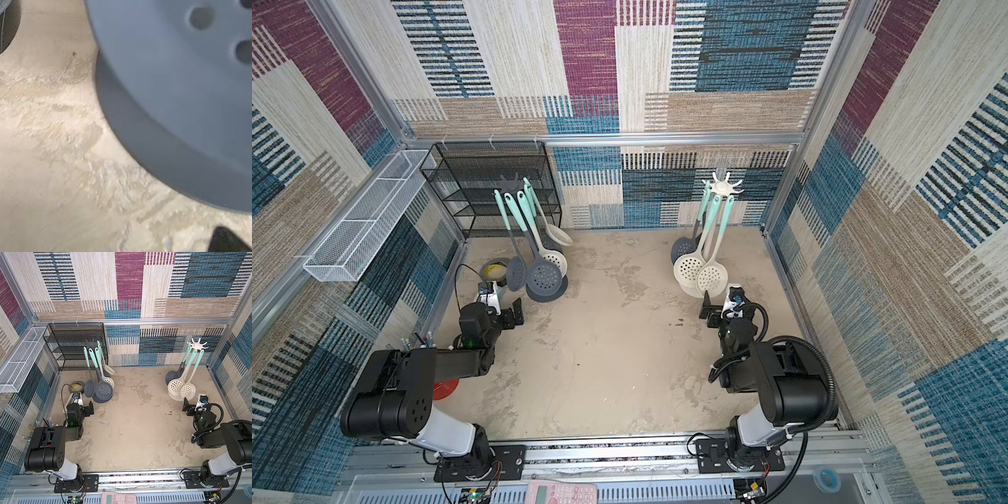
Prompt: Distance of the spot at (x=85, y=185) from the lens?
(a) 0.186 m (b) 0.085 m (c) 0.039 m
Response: a

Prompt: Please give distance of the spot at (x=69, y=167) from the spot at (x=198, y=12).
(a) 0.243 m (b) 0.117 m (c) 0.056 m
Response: b

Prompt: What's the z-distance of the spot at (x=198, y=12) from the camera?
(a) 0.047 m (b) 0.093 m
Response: b

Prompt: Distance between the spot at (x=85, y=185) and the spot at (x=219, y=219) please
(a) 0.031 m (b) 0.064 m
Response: b

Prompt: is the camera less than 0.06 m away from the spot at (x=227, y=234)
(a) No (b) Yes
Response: a

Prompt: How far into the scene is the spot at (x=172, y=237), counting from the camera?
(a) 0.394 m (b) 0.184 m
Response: b

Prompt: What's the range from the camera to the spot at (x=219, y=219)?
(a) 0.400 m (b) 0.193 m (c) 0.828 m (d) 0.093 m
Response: b

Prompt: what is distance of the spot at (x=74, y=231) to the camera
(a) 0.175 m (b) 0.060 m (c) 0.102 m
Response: a

